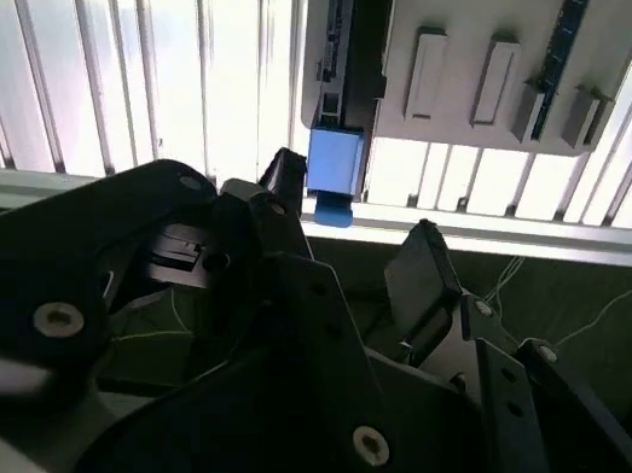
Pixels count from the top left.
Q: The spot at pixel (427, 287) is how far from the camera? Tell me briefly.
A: The spot at pixel (427, 287) is at a depth of 13.5 cm.
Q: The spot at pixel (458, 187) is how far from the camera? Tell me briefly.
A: The spot at pixel (458, 187) is at a depth of 36.9 cm.
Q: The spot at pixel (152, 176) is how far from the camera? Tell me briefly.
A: The spot at pixel (152, 176) is at a depth of 10.3 cm.
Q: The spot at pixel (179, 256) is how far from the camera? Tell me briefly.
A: The spot at pixel (179, 256) is at a depth of 10.5 cm.
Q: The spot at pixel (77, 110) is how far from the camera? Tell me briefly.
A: The spot at pixel (77, 110) is at a depth of 35.0 cm.
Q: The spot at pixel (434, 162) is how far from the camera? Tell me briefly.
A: The spot at pixel (434, 162) is at a depth of 35.8 cm.
